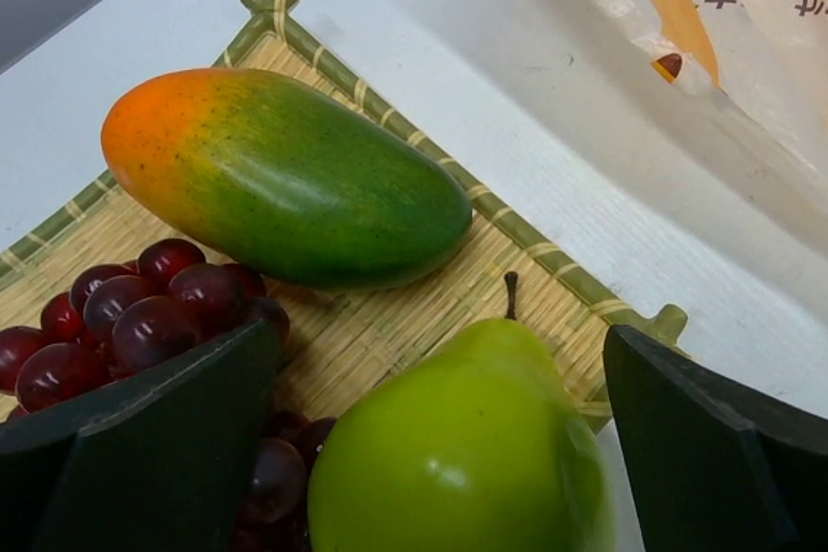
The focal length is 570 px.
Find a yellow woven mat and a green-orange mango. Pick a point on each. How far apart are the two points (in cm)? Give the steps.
Yellow woven mat: pixel (439, 297), depth: about 20.6 cm
Green-orange mango: pixel (293, 175), depth: about 15.9 cm
Difference across the image: about 5.3 cm
Depth difference = 20.6 - 15.9 = 4.7 cm
Total distance = sqrt(difference across the image^2 + depth difference^2) = sqrt(5.3^2 + 4.7^2) = 7.1 cm
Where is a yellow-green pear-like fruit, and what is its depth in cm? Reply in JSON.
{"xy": [454, 482], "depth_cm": 9.5}
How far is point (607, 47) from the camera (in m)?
0.238
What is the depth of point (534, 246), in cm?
20.0
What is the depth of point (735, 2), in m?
0.194
